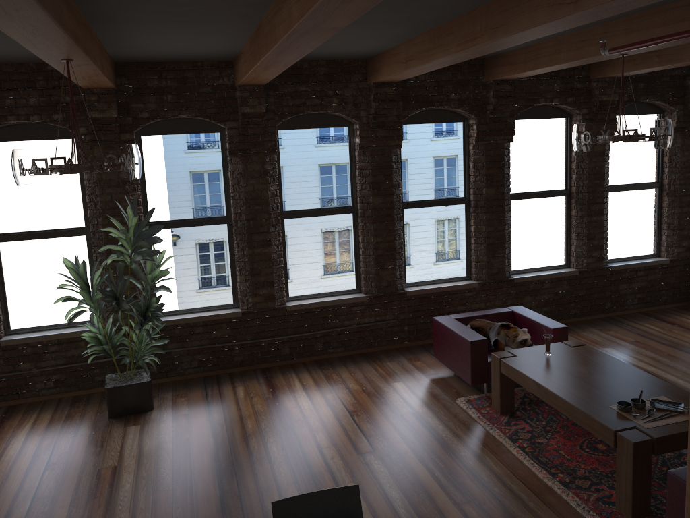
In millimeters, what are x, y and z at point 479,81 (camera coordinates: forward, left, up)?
(7058, -1590, 1773)

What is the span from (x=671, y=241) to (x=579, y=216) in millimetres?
1559

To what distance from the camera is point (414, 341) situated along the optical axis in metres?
7.31

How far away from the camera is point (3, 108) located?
5731 millimetres

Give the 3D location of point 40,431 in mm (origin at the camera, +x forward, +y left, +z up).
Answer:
(5499, 2803, -1840)

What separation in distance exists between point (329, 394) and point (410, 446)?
1292 mm

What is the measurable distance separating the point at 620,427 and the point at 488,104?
13.8 feet

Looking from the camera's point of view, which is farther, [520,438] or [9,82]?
[9,82]

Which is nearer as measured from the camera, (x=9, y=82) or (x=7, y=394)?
(x=9, y=82)

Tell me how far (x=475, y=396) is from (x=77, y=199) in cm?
451

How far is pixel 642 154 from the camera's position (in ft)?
26.6

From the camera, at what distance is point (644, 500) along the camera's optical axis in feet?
12.5

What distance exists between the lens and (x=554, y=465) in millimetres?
4479

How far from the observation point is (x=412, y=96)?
6.86m

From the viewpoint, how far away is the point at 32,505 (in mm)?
4331

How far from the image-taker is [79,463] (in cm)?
489

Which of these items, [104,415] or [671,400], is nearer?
[671,400]

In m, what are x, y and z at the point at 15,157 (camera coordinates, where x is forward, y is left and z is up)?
(3.78, 2.09, 0.47)

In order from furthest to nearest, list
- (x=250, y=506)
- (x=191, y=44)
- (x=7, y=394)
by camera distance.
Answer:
1. (x=7, y=394)
2. (x=191, y=44)
3. (x=250, y=506)

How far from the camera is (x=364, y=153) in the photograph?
22.5 ft

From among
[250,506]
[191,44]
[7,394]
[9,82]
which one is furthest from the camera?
[7,394]

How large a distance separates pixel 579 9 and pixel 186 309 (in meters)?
5.04

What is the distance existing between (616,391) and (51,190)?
557 cm
